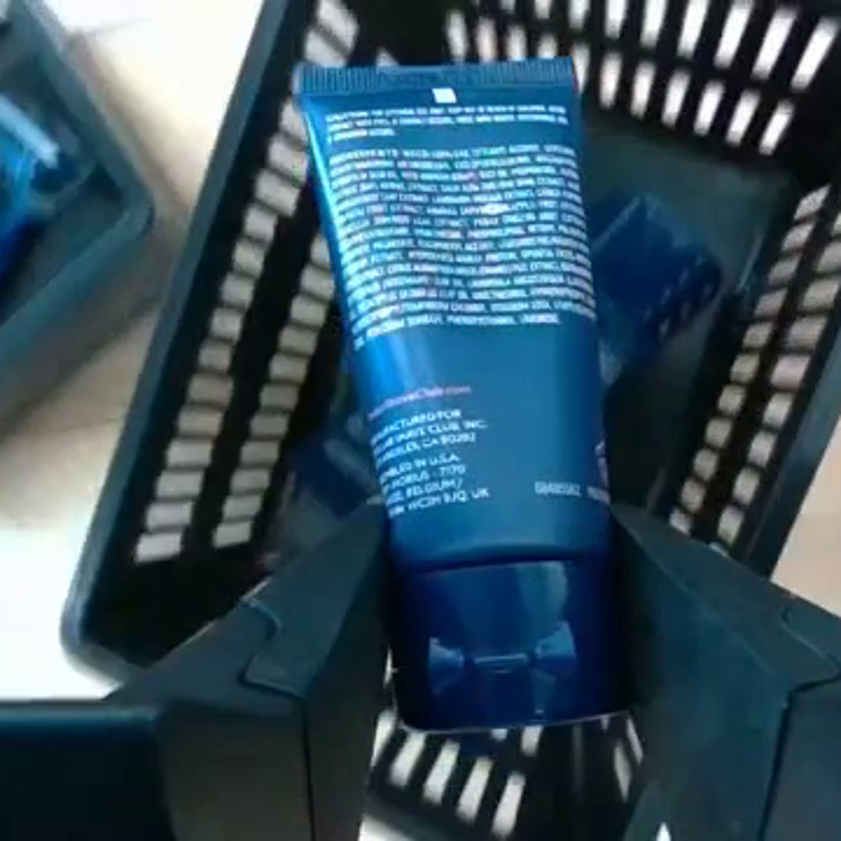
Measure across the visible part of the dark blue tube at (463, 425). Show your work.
Physical size ≈ 8.0 cm
Edge pixels: (434, 65), (488, 727)
Apparent size = sqrt((488 - 434)^2 + (727 - 65)^2) = 664 px
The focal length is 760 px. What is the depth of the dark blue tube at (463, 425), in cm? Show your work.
Distance = focal length * physical size / apparent size = 760 * 8.0 / 664 = 9.2 cm
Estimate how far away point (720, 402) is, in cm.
15.9
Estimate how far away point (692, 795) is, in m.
0.081
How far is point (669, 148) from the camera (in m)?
0.166
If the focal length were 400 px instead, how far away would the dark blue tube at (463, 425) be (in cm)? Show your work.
Distance = focal length * physical size / apparent size = 400 * 8.0 / 664 = 4.8 cm
